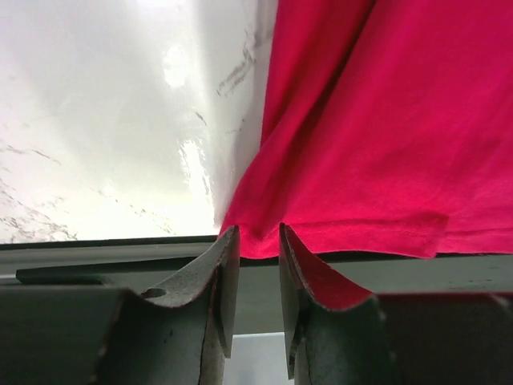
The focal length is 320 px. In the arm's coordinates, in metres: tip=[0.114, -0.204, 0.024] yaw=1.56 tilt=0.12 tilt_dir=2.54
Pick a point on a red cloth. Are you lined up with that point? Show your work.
Red cloth: pixel (385, 156)
Where the gripper would land: (255, 209)
Offset right in the picture ≈ 0.058 m
Offset up in the picture ≈ 0.034 m
Picture right, in the arm's axes = (cos(yaw), sin(yaw)) = (cos(1.56), sin(1.56)) = (0.011, 1.000)
Picture up, in the arm's axes = (-sin(yaw), cos(yaw)) = (-1.000, 0.011)
Move = offset right × picture right + offset up × picture up = 0.058 × (0.011, 1.000) + 0.034 × (-1.000, 0.011) = (-0.033, 0.058) m
New position = tip + move = (0.114, -0.204) + (-0.033, 0.058) = (0.081, -0.146) m
Length of the move = √((-0.033)² + 0.058²) = 0.067 m
Lined up (within 0.02 m)? 0.067 ≥ 0.02, so no
